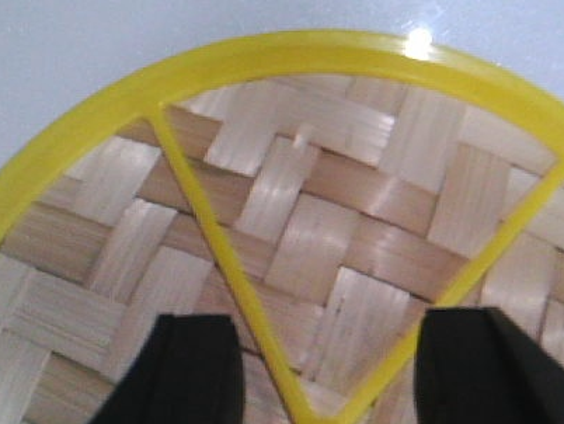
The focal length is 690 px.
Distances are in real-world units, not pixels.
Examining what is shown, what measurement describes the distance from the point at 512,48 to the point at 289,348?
23.7 centimetres

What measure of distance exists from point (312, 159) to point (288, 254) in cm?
2.6

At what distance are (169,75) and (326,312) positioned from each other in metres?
0.079

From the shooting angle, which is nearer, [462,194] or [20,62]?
[462,194]

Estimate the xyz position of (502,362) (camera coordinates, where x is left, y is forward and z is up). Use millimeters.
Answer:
(-31, 98, -21)

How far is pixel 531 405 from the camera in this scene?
0.086 m

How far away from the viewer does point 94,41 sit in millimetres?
343

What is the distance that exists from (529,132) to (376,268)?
5.8 cm

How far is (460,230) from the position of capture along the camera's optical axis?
0.550 feet

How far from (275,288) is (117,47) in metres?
0.220

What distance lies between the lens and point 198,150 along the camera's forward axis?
0.180 m

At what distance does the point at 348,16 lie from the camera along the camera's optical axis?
0.341 m

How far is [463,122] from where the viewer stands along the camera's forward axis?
180 mm

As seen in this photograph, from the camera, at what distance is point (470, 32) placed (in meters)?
0.337

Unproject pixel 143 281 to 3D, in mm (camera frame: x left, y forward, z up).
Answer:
(33, 169, -17)

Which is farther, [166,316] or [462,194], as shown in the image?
[462,194]

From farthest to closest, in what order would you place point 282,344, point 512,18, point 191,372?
point 512,18 > point 282,344 > point 191,372

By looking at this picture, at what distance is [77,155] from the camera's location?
0.186 metres

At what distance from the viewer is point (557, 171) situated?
6.93 inches

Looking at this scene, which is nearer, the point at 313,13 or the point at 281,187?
the point at 281,187

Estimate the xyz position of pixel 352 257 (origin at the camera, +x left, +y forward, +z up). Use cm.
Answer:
(-1.7, 16.5, -1.1)

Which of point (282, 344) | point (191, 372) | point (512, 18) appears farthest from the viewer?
point (512, 18)

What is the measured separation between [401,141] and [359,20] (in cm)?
18.1
